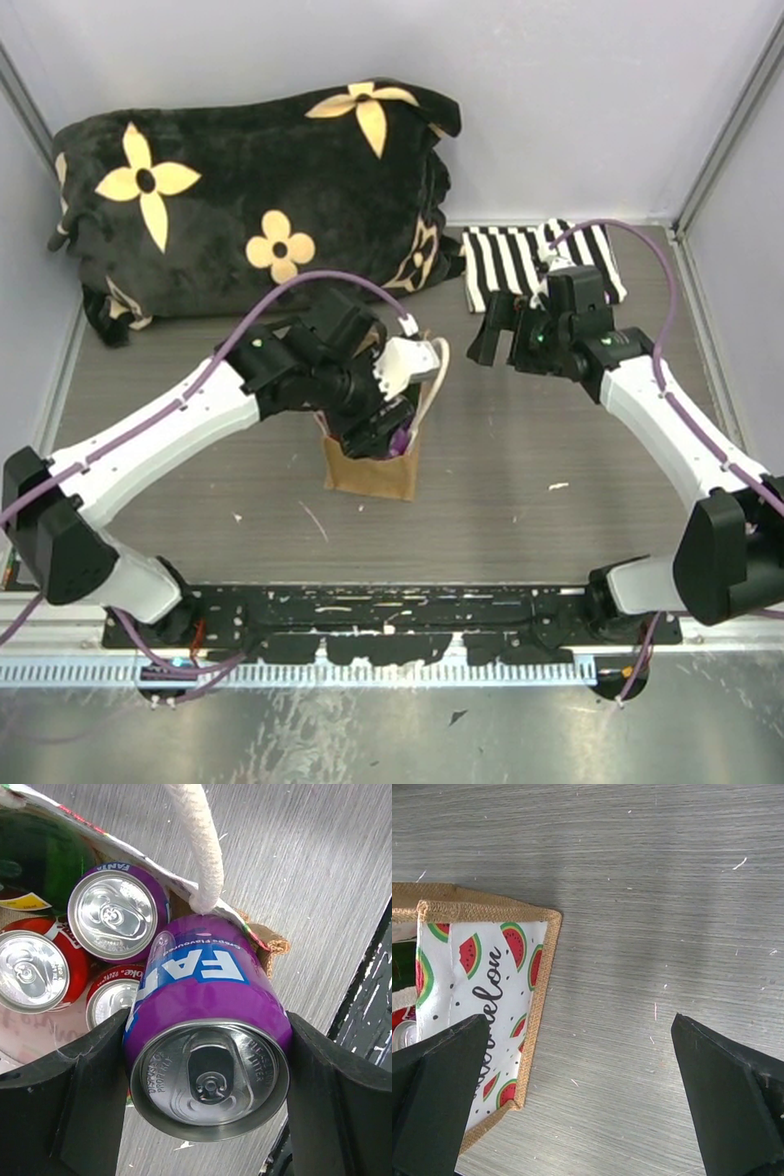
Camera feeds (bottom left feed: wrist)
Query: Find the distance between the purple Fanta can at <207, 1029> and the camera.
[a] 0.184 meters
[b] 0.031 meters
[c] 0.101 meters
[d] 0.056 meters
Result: [c] 0.101 meters
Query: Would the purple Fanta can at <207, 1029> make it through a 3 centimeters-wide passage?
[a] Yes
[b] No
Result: [b] No
